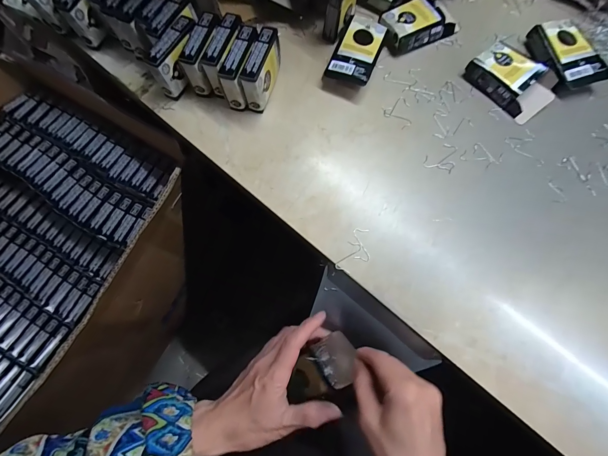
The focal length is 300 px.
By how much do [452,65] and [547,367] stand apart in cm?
36.5

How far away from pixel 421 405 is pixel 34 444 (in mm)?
343

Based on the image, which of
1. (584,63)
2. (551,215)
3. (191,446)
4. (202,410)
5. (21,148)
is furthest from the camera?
(21,148)

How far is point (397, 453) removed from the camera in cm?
23.2

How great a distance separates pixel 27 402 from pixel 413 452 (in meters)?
0.396

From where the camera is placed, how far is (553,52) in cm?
37.3

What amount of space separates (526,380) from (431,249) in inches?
5.93

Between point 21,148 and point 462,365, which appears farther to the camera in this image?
point 21,148

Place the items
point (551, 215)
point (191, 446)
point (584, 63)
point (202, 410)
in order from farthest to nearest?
point (584, 63) → point (551, 215) → point (202, 410) → point (191, 446)

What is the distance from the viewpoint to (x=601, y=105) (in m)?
0.377

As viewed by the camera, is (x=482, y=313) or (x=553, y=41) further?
(x=553, y=41)

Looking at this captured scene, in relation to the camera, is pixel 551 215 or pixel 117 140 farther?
pixel 117 140

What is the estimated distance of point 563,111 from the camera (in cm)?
36.9

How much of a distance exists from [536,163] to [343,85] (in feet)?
0.824

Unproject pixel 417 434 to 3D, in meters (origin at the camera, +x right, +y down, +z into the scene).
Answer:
(0.089, 0.161, 0.234)

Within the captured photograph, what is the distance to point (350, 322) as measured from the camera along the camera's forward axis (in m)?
0.357

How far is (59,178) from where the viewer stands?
0.463 m

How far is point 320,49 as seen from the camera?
39.7 centimetres

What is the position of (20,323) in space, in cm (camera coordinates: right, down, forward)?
(-43.7, 14.8, 46.2)

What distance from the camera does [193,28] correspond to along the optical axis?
1.090 feet

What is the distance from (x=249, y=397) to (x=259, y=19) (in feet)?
1.486

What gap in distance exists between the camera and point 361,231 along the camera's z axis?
0.327m

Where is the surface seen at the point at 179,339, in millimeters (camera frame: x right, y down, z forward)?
(-392, 350, 944)
